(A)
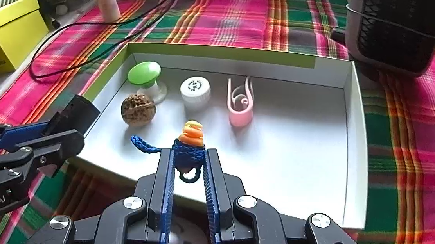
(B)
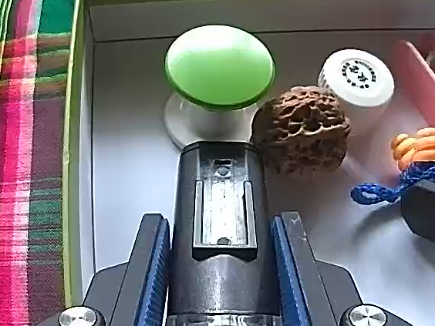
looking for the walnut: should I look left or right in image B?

right

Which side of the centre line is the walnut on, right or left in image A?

left

